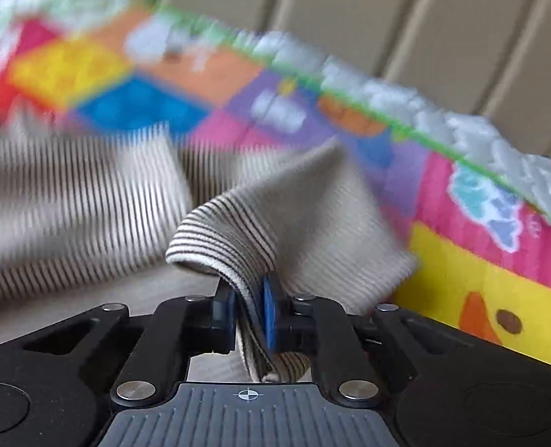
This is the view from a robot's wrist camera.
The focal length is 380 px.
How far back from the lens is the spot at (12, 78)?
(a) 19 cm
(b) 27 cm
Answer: (b)
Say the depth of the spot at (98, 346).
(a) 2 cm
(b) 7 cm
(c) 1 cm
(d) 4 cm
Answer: (b)
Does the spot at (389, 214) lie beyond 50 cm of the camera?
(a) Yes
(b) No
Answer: (b)
